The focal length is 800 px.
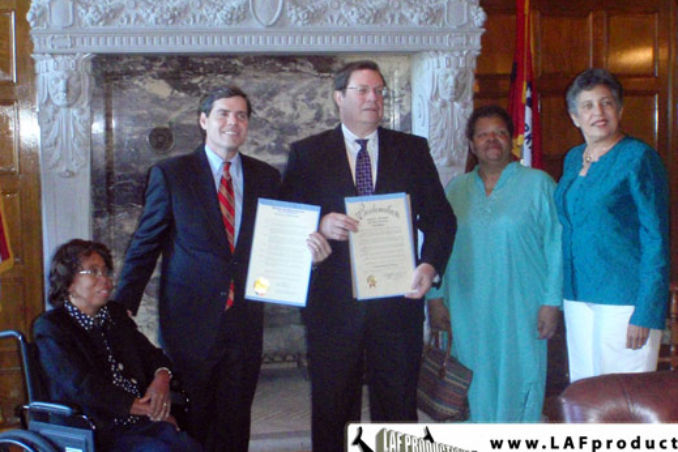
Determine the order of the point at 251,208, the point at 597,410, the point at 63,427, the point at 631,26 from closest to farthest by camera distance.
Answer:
the point at 597,410, the point at 63,427, the point at 251,208, the point at 631,26

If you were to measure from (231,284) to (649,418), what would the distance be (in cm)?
136

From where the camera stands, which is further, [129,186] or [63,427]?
[129,186]

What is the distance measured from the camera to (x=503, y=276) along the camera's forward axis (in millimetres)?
2821

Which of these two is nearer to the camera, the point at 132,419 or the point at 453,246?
the point at 132,419

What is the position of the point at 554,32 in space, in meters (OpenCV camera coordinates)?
(1.31, -1.17, 4.84)

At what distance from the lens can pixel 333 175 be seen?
272cm

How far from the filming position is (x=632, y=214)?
2.61m

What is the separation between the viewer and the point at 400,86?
4.44 metres

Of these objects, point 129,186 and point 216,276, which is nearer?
point 216,276

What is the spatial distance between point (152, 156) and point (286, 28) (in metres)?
1.03

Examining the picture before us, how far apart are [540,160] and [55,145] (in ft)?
8.46

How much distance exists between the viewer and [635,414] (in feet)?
5.52

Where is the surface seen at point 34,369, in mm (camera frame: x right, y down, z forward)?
(-885, 416, 2322)

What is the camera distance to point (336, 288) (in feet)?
8.84

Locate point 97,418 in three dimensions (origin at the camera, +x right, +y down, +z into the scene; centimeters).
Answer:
(-70, 56, 230)

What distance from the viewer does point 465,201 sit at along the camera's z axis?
9.66ft

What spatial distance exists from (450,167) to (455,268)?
138 centimetres

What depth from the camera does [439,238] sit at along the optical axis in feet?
9.03

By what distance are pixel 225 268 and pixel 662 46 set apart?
356 cm

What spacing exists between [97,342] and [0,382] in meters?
2.36

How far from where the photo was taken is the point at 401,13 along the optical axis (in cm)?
412

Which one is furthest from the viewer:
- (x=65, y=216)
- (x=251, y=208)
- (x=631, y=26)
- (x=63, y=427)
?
(x=631, y=26)
